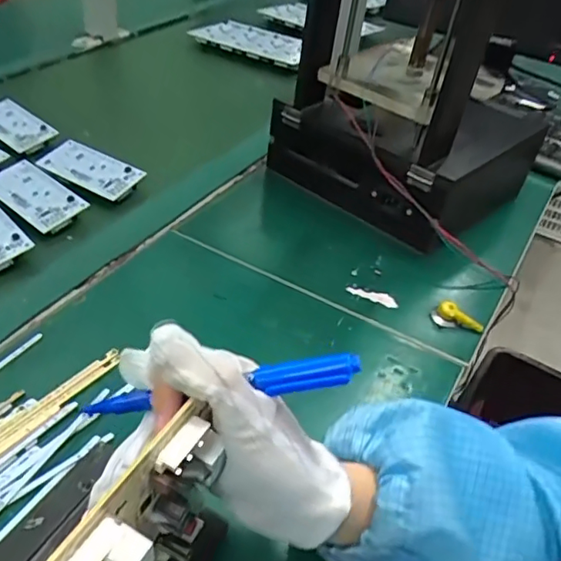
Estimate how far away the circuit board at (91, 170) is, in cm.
56.3
